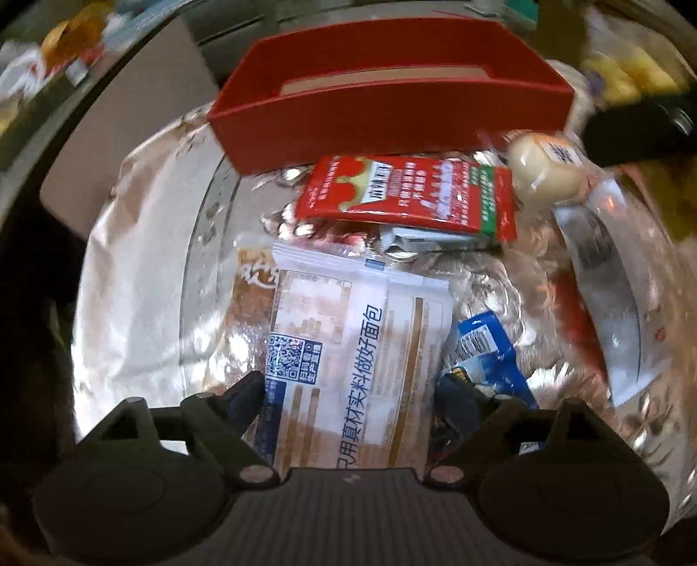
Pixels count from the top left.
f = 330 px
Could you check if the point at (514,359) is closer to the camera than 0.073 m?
No.

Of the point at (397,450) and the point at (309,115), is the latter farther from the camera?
Yes.

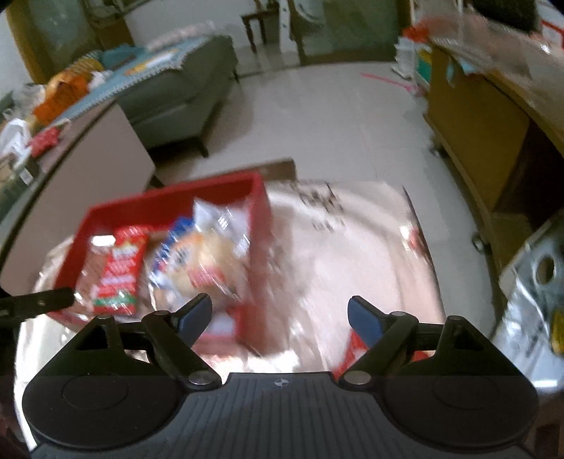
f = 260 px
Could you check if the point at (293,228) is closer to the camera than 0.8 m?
Yes.

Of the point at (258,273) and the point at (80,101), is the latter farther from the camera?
Yes.

